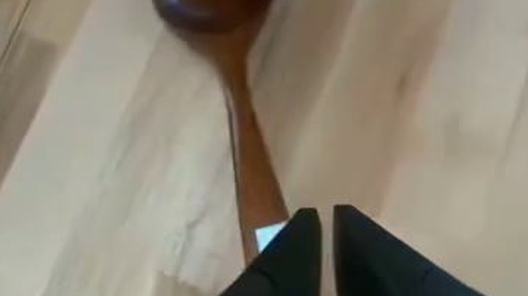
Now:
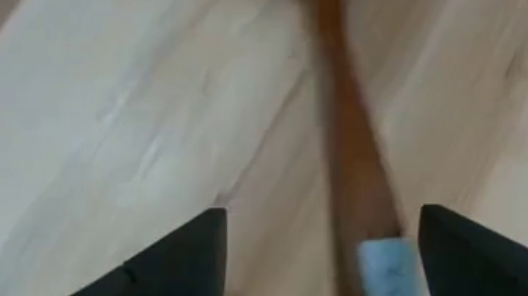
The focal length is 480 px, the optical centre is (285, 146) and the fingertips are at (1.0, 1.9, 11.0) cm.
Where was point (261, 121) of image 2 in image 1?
[211, 163]
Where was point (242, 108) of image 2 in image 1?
[196, 156]
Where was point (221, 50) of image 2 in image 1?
[176, 118]
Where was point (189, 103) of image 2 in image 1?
[158, 160]
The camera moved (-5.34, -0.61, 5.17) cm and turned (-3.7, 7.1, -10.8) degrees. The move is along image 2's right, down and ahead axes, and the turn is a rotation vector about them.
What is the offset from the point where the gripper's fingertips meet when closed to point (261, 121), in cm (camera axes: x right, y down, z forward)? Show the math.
In image 1: (211, 163)
Lens distortion: small
Corrected for the turn = (211, 163) rotated by (3.7, -7.1, 10.8) degrees = (150, 112)
Shift in x = 150 - 261 = -111 px
Pixels from centre = 150 - 285 = -135 px
Depth = (focal length · move right - pixels from centre · move ahead) / shift = (480 · (-5.34) - (-135) · 5.17) / (-111) = (-2563.2 - (-697.95)) / (-111) = -1865.25 / (-111) = 16.8 cm
Right of the camera = (x - centre x) · depth / focal length = (261 - 285) · 16.8 / 480 = -0.8 cm
Down from the camera = (y - centre y) · depth / focal length = (121 - 146) · 16.8 / 480 = -0.9 cm
From the fingertips = (right, down, depth) - fingertips = (-0.8, -0.9, 16.8) - (1.0, 1.9, 11.0) = (-1.8, -2.8, 5.8) cm
Would closing now pinch that exact spot? no
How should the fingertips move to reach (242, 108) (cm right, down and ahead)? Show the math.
In image 1: (196, 156)
Lens distortion: small
Corrected for the turn = (196, 156) rotated by (3.7, -7.1, 10.8) degrees = (135, 102)
Shift in x = 135 - 242 = -107 px
Pixels from centre = 135 - 285 = -150 px
Depth = (focal length · move right - pixels from centre · move ahead) / shift = (480 · (-5.34) - (-150) · 5.17) / (-107) = (-2563.2 - (-775.5)) / (-107) = -1787.7 / (-107) = 16.7 cm
Right of the camera = (x - centre x) · depth / focal length = (242 - 285) · 16.7 / 480 = -1.5 cm
Down from the camera = (y - centre y) · depth / focal length = (108 - 146) · 16.7 / 480 = -1.3 cm
From the fingertips = (right, down, depth) - fingertips = (-1.5, -1.3, 16.7) - (1.0, 1.9, 11.0) = (-2.5, -3.2, 5.7) cm
Would closing now pinch that exact spot? no
